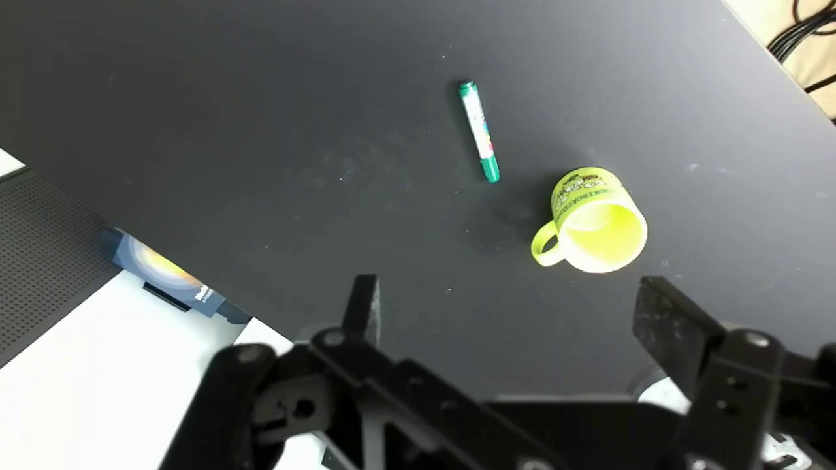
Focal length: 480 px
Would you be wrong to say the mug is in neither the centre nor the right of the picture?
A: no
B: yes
B
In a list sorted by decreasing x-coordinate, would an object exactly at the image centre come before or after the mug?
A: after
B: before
A
